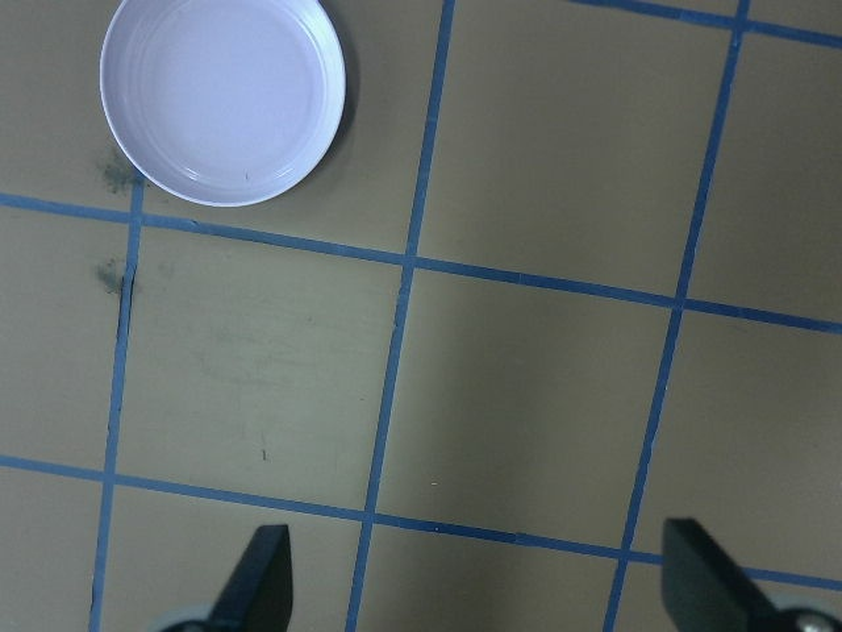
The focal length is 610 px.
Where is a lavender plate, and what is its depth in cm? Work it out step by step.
Position in the image: (225, 99)
Endpoints: (101, 103), (344, 103)
Span in the image = 344 - 101 = 243 px
Actual span ≈ 19.5 cm
Depth = focal length * actual span / span in the image = 610 * 19.5 / 243 = 49.0 cm
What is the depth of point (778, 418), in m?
0.551
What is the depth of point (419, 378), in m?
0.546
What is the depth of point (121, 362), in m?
0.544
